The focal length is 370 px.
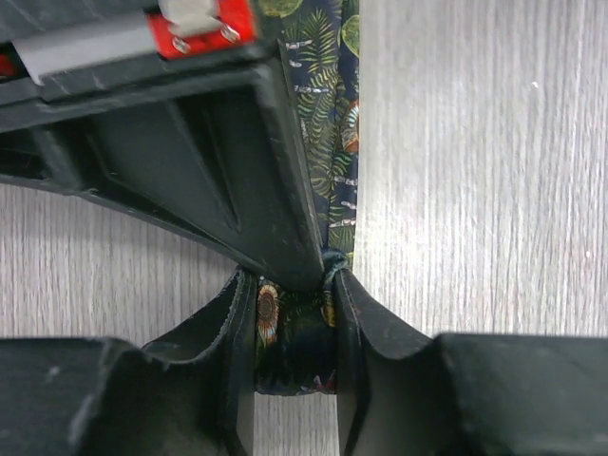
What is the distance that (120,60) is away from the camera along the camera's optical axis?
73mm

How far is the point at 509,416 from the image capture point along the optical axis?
0.030 m

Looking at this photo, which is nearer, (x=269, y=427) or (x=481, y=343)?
(x=481, y=343)

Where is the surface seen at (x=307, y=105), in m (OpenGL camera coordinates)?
(0.001, 0.047, -0.141)

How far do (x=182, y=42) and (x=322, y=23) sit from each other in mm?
87

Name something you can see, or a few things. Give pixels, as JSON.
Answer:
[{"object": "tie", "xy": [328, 104]}]

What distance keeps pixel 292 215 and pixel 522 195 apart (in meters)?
0.111

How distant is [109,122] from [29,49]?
0.070ft

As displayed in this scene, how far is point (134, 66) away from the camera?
0.073 metres

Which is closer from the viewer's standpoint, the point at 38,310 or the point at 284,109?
the point at 284,109

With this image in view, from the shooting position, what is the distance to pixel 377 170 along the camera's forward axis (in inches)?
6.08

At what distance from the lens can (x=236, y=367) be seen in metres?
0.075

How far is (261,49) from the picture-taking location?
0.072 meters

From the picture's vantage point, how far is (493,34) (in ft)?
0.506

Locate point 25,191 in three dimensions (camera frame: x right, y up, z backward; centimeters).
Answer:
(-11.4, 1.6, -15.1)

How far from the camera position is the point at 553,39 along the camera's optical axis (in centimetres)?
15.5

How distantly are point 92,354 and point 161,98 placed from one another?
5.8cm

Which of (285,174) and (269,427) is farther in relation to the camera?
(269,427)
